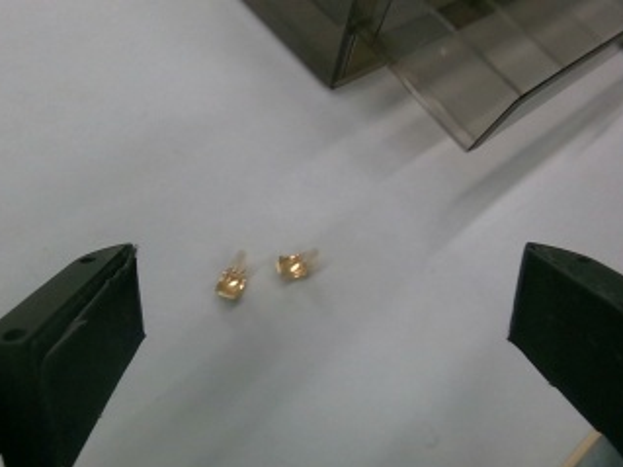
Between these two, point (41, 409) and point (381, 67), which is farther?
point (381, 67)

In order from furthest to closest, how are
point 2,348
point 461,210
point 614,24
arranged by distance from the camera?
point 614,24, point 461,210, point 2,348

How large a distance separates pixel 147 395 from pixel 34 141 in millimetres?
120

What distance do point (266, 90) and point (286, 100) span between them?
0.011 m

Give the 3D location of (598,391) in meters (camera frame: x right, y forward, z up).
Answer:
(0.049, 0.075, -0.027)

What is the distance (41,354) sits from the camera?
0.058 m

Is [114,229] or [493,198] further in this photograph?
[493,198]

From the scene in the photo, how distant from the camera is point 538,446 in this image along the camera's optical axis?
0.157 m

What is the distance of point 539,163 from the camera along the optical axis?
220 millimetres

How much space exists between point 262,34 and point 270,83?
0.035m

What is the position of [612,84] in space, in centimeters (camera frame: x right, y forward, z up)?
(17.6, 25.9, 8.7)

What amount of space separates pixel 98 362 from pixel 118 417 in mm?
78

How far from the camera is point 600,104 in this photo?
0.249 metres

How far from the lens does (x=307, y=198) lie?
0.186 m

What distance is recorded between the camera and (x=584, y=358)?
0.254ft

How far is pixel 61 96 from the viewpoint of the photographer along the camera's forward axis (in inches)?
7.36

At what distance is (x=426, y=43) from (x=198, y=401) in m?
0.155

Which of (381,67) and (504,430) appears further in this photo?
(381,67)

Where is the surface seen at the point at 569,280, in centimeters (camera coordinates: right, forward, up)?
(4.7, 8.0, -0.9)

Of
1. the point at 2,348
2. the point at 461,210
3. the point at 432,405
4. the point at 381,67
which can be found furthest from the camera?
the point at 381,67

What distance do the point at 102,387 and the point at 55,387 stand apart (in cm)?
1.4

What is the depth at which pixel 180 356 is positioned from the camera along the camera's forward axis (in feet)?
0.484

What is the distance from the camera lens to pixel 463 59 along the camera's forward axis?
15.5 centimetres
